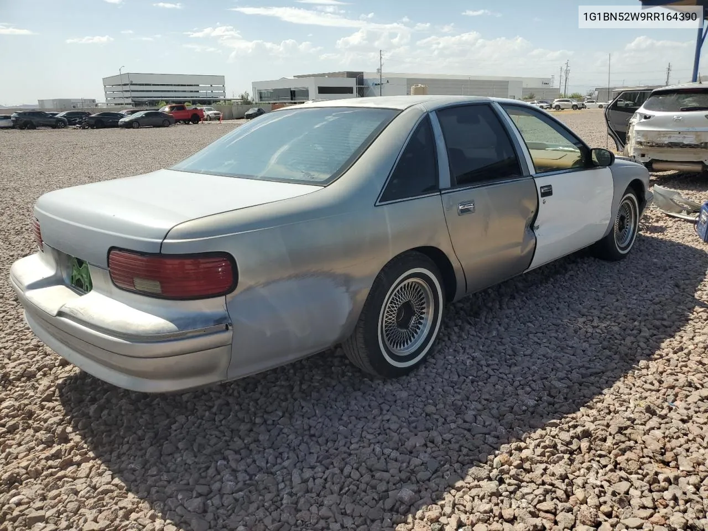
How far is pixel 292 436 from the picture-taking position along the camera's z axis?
282 cm

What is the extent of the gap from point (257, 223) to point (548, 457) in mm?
1732

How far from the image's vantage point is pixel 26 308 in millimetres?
3016

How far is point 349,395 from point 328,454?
0.53m

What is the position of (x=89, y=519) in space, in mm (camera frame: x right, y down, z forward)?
(-1095, 1052, 2297)

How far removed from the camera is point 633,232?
555 cm

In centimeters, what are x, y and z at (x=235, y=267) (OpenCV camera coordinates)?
(-51, 1, 239)

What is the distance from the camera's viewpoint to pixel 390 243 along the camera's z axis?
298cm

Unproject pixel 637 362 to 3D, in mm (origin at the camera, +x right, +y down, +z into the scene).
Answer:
(1771, 603, 3461)

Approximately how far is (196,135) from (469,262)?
27117 mm

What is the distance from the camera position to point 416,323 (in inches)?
136

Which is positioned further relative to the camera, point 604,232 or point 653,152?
point 653,152

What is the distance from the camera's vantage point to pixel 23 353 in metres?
3.73

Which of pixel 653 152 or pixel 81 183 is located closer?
pixel 653 152

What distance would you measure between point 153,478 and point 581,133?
70.8 ft

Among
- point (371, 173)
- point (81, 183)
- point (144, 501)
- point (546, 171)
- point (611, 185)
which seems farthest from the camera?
point (81, 183)

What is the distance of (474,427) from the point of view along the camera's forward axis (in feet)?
9.30

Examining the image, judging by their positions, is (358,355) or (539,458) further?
(358,355)

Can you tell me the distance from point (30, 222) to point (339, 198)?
6.61 metres

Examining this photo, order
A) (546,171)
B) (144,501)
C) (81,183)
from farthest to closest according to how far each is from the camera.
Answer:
(81,183) > (546,171) > (144,501)

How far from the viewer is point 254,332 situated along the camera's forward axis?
2.48 metres

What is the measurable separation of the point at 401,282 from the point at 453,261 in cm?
42

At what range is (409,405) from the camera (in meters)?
3.05
